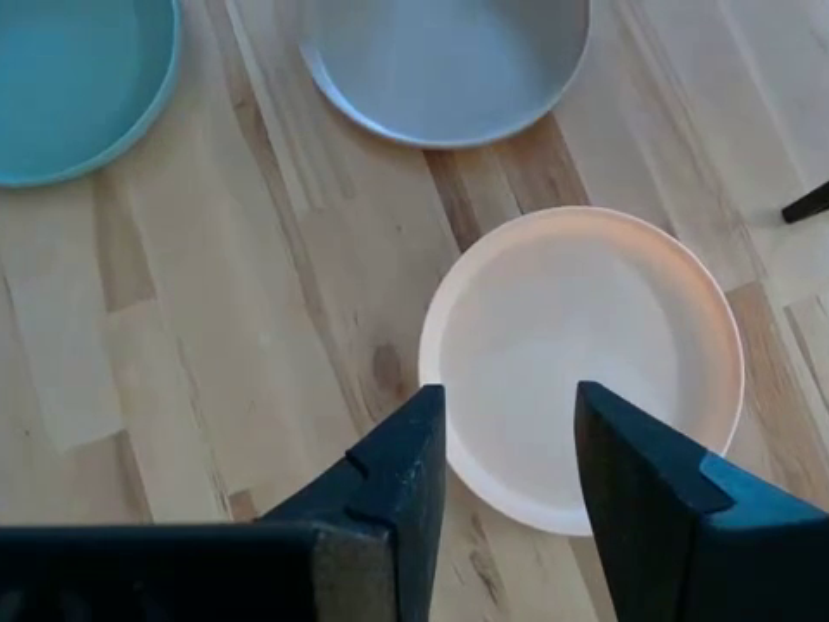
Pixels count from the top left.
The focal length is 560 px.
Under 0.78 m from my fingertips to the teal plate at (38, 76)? yep
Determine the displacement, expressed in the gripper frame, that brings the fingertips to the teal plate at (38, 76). left 0.281 m, then up 0.072 m, then forward 0.287 m
